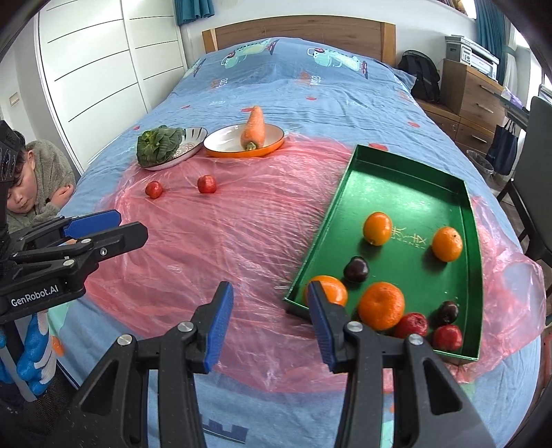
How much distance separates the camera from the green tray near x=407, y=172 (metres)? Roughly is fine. 0.31 metres
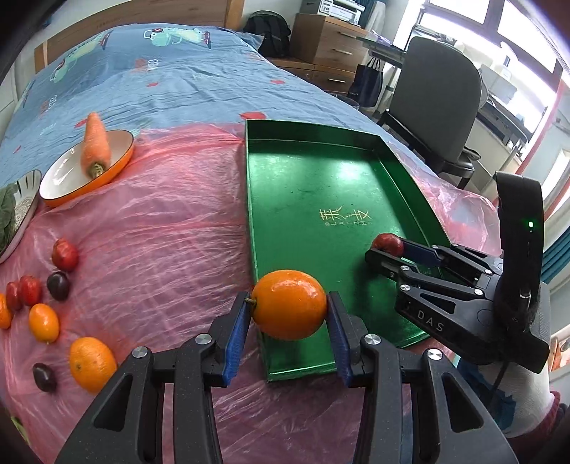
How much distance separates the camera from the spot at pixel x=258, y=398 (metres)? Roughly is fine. 0.12 metres
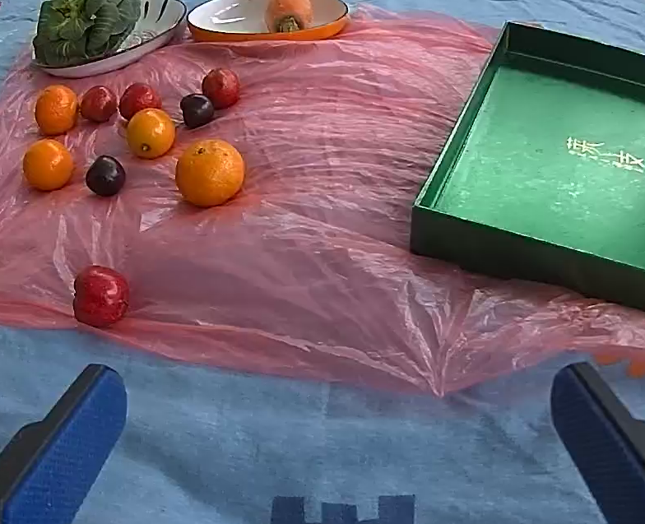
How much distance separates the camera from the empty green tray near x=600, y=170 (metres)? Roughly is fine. 0.32 metres
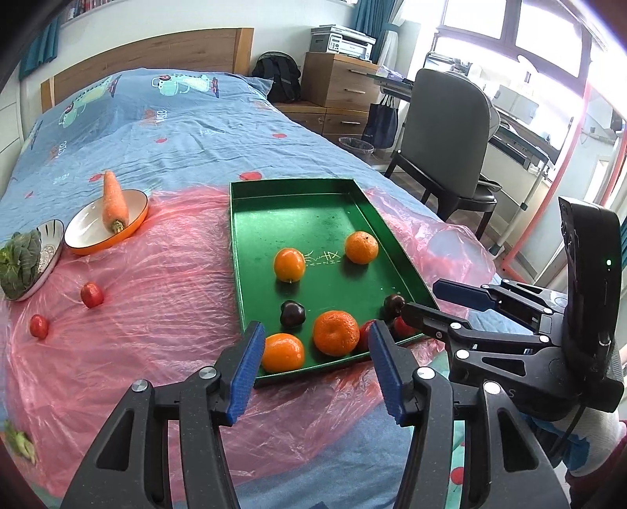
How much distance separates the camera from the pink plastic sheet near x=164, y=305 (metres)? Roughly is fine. 0.22 metres
